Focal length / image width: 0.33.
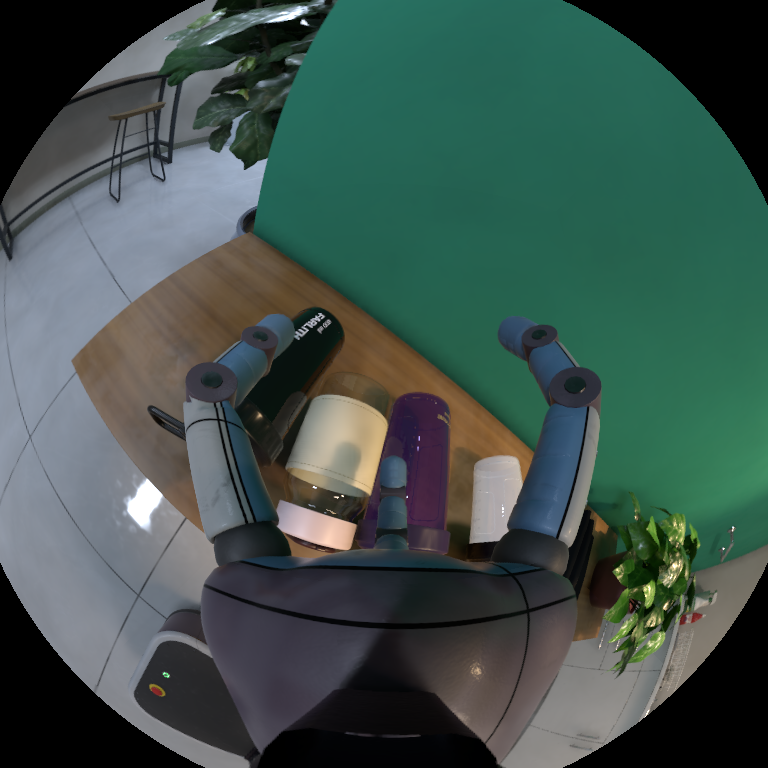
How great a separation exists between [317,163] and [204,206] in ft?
5.619

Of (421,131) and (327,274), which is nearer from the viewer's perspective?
(421,131)

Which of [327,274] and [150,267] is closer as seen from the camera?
[327,274]

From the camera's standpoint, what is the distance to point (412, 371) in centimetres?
37.8

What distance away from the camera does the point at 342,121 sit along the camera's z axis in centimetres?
18.5

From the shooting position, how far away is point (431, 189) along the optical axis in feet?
0.727

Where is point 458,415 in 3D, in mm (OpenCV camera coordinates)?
(115, 49, 382)

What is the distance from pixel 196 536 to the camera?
0.558 metres

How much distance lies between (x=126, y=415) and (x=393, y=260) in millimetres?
378

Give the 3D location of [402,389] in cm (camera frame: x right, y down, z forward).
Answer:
(2.6, 0.8, 35.5)

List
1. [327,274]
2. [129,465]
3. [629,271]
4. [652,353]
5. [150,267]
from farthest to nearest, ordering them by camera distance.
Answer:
[150,267], [129,465], [327,274], [652,353], [629,271]

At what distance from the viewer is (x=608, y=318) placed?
0.216 metres

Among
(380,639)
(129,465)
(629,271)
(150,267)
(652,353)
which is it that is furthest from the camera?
(150,267)

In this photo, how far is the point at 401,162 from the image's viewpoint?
0.685ft

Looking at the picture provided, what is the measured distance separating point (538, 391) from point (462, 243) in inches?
9.59

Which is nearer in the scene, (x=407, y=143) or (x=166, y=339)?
(x=407, y=143)

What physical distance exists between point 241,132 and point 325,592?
0.944 m

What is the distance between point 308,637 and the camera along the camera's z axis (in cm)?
1.8

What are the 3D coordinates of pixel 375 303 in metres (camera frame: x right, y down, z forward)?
(-0.013, -0.122, 0.374)

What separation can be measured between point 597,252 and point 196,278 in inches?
20.14

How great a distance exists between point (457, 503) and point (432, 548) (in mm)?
149

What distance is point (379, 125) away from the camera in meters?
0.180

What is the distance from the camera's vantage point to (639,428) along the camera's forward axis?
0.272m
